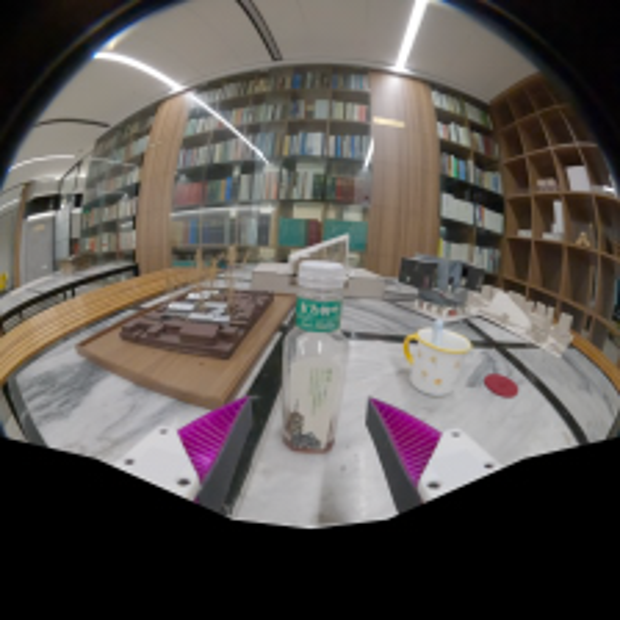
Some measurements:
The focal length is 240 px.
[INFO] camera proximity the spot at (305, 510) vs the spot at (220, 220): The spot at (305, 510)
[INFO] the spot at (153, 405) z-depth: 27.9 centimetres
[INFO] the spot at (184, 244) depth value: 251.4 centimetres
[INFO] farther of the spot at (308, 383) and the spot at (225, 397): The spot at (225, 397)
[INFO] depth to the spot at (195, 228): 244.6 centimetres
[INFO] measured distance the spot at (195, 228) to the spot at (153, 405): 265.3 centimetres
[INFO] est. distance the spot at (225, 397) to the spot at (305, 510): 18.9 centimetres
